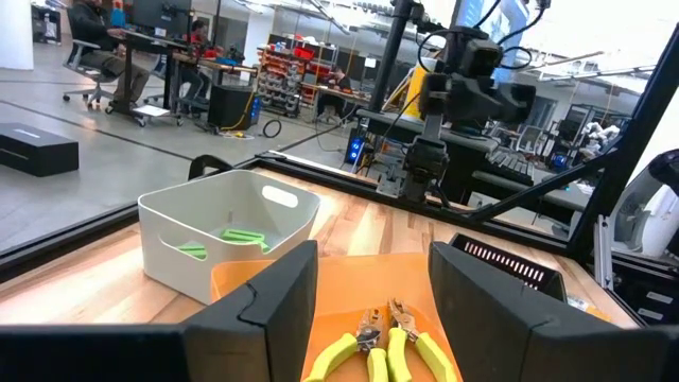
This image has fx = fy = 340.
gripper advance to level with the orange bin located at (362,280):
23.6 centimetres
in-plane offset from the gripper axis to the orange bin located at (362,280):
right by 1.2 centimetres / down by 17.0 centimetres
